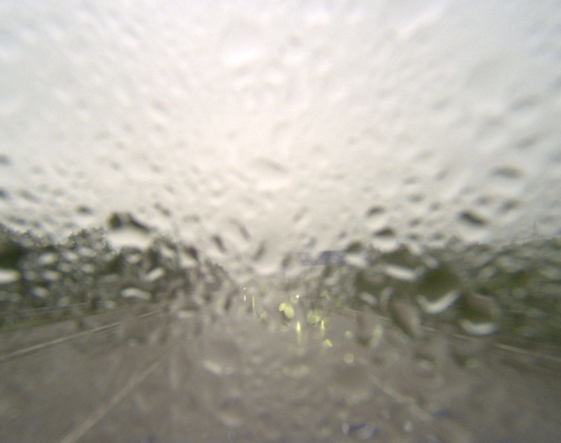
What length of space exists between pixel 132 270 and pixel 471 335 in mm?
32565

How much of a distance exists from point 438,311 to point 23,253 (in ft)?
169

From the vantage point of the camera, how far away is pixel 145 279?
38.3m

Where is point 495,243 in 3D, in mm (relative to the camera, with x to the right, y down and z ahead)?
(42830, 5405, 75793)

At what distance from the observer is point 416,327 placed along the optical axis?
1198cm

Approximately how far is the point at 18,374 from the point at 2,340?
629 centimetres

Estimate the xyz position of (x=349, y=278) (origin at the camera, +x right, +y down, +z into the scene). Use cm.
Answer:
(609, 543, 3244)

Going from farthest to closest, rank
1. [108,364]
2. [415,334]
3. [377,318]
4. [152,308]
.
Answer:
1. [152,308]
2. [377,318]
3. [415,334]
4. [108,364]

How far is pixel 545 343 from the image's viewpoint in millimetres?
7862

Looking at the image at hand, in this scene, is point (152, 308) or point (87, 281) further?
point (87, 281)

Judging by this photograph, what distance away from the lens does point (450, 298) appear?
1214 cm

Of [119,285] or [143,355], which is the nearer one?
[143,355]

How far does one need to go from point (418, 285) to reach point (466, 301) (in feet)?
21.9

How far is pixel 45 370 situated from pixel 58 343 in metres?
3.98

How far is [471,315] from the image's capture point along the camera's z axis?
10.5 m

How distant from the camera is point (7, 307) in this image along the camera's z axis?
4308cm

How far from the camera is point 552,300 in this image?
9.17 m

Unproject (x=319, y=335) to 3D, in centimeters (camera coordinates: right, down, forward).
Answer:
(115, 353, 1032)

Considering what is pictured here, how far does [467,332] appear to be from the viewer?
10.5 meters

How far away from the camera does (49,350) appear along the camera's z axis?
27.7ft

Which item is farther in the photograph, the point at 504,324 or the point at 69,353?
the point at 504,324

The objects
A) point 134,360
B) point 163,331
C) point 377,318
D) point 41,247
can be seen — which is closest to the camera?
point 134,360

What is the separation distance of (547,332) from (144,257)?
173 feet
